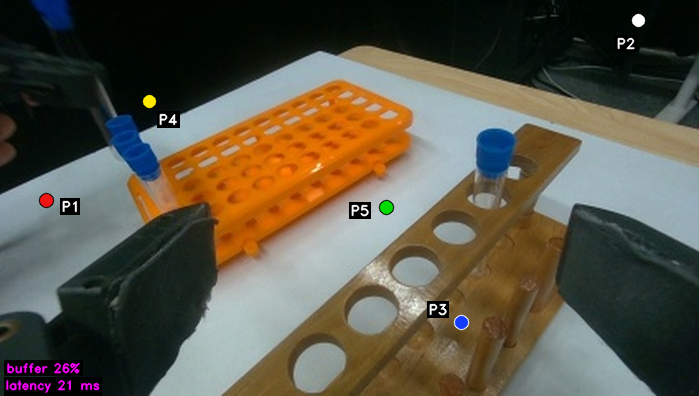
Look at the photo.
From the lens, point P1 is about 39 centimeters away.
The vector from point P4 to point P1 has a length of 70 centimeters.
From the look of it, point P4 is 100 centimeters from the camera.
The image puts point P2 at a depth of 130 centimeters.
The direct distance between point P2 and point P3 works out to 164 centimeters.
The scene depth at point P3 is 21 centimeters.
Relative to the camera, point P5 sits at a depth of 31 centimeters.
